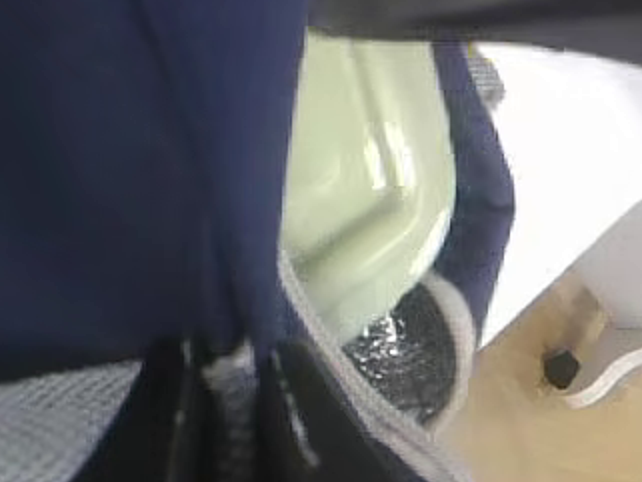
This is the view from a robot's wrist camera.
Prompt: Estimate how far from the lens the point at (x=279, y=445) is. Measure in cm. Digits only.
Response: 9.5

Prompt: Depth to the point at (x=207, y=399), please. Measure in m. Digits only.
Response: 0.103

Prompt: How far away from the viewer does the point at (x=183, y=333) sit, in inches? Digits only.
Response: 4.7

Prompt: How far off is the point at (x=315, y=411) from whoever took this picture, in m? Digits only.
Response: 0.099

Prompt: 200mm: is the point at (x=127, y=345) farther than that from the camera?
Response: Nope

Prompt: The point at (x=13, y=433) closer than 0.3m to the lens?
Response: Yep

